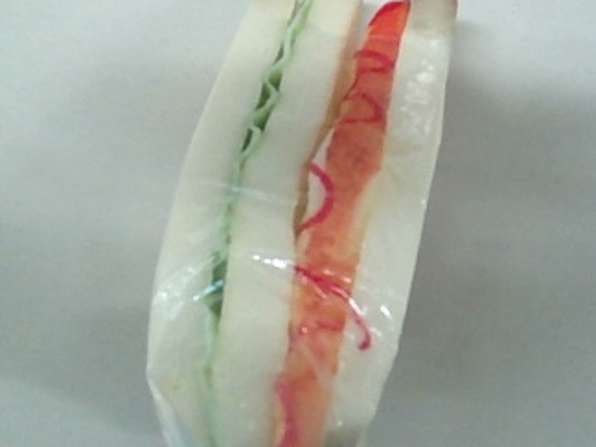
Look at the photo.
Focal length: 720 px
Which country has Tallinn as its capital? Estonia
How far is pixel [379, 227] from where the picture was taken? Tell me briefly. About 4.9 in.
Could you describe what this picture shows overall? A sandwich, or something made to look like one, stands out against a plain grey surface. It has pale bread-like layers with a green frilly filling and an orange-red filling, and it is covered in clear, shiny wrap. The picture is a little soft and nothing else is in view.
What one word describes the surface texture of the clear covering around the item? Shiny
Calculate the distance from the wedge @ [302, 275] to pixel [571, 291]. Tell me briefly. Estimated: 5.4 in.
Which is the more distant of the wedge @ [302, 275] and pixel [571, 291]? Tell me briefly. My answer is pixel [571, 291].
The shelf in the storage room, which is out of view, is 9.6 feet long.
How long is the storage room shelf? 9.6 feet
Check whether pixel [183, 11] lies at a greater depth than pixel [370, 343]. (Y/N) Y
